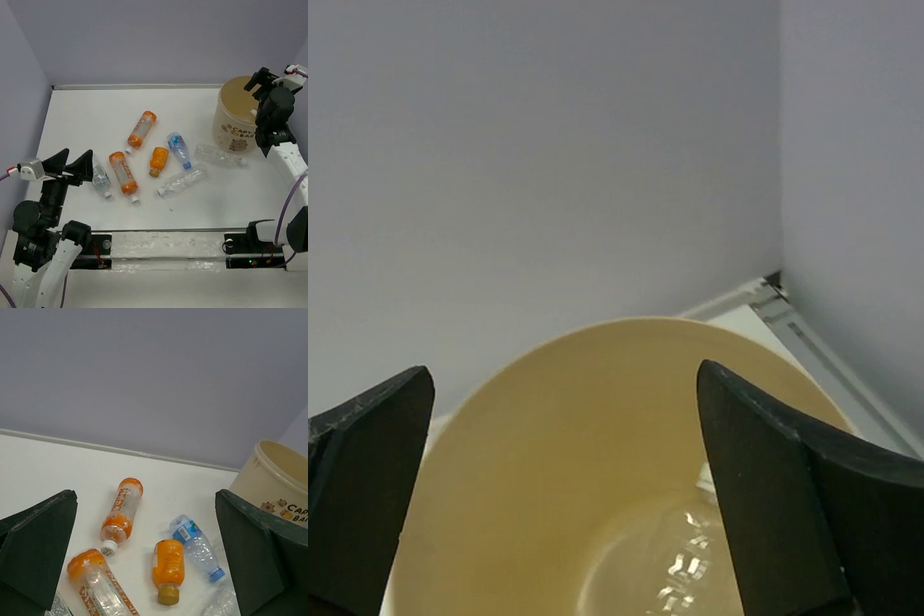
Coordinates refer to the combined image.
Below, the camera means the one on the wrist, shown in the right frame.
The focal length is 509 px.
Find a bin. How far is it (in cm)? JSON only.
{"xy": [541, 435], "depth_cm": 32.9}
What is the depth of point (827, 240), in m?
0.513
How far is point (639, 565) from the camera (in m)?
0.361
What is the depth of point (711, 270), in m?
0.603
